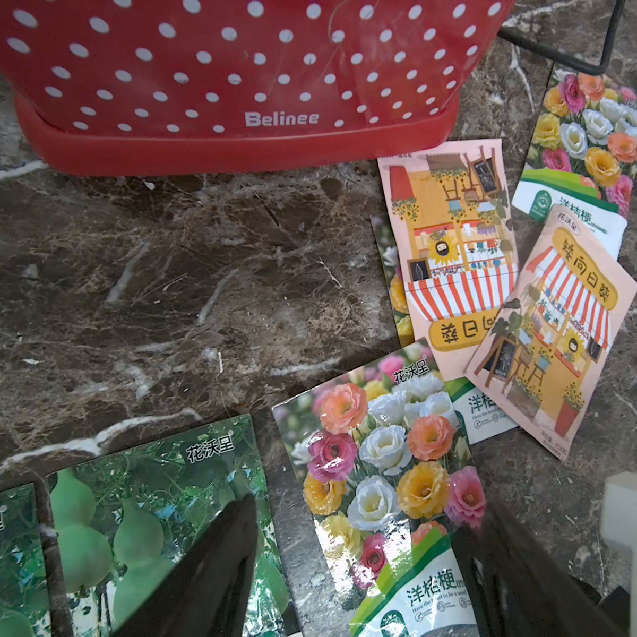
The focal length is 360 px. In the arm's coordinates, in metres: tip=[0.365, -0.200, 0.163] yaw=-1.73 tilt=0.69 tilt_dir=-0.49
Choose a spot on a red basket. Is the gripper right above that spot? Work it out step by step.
Red basket: pixel (157, 87)
Where the gripper would land: (307, 441)
Gap right in the picture ≈ -0.083 m
Gap up in the picture ≈ 0.164 m
Picture right, in the arm's axes = (cos(yaw), sin(yaw)) = (cos(-1.73), sin(-1.73)) = (-0.159, -0.987)
Picture up, in the arm's axes = (-sin(yaw), cos(yaw)) = (0.987, -0.159)
Move = gap right × picture right + gap up × picture up = -0.083 × (-0.159, -0.987) + 0.164 × (0.987, -0.159) = (0.175, 0.056) m
Target = tip + move = (0.365, -0.200) + (0.175, 0.056) = (0.540, -0.144) m
Distance to move = √(0.175² + 0.056²) = 0.184 m
Lined up (within 0.02 m)? 0.184 ≥ 0.02, so no
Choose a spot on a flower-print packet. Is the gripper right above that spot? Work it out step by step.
Flower-print packet: pixel (373, 430)
Where the gripper would land: (307, 441)
Gap right in the picture ≈ 0.044 m
Gap up in the picture ≈ 0.006 m
Picture right, in the arm's axes = (cos(yaw), sin(yaw)) = (cos(-1.73), sin(-1.73)) = (-0.159, -0.987)
Picture up, in the arm's axes = (-sin(yaw), cos(yaw)) = (0.987, -0.159)
Move = gap right × picture right + gap up × picture up = 0.044 × (-0.159, -0.987) + 0.006 × (0.987, -0.159) = (-0.001, -0.044) m
Target = tip + move = (0.365, -0.200) + (-0.001, -0.044) = (0.364, -0.244) m
Distance to move = √((-0.001)² + (-0.044)²) = 0.044 m
Lined up (within 0.02 m)? 0.044 ≥ 0.02, so no
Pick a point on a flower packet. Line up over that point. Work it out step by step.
Flower packet: pixel (536, 366)
Where the gripper would land: (307, 441)
Gap right in the picture ≈ 0.181 m
Gap up in the picture ≈ 0.048 m
Picture right, in the arm's axes = (cos(yaw), sin(yaw)) = (cos(-1.73), sin(-1.73)) = (-0.159, -0.987)
Picture up, in the arm's axes = (-sin(yaw), cos(yaw)) = (0.987, -0.159)
Move = gap right × picture right + gap up × picture up = 0.181 × (-0.159, -0.987) + 0.048 × (0.987, -0.159) = (0.019, -0.186) m
Target = tip + move = (0.365, -0.200) + (0.019, -0.186) = (0.384, -0.386) m
Distance to move = √(0.019² + (-0.186)²) = 0.187 m
Lined up before the move (within 0.02 m)? 0.187 ≥ 0.02, so no
